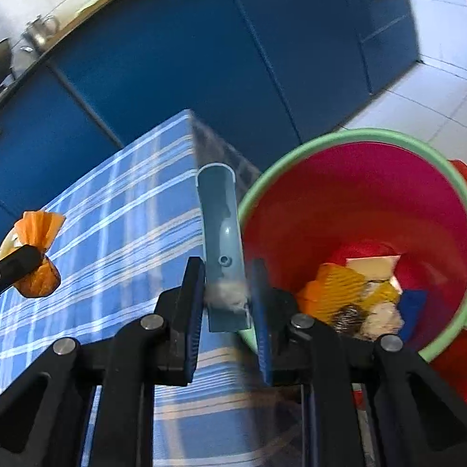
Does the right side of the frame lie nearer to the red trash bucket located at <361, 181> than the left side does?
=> yes
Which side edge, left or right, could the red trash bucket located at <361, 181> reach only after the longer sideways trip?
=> left
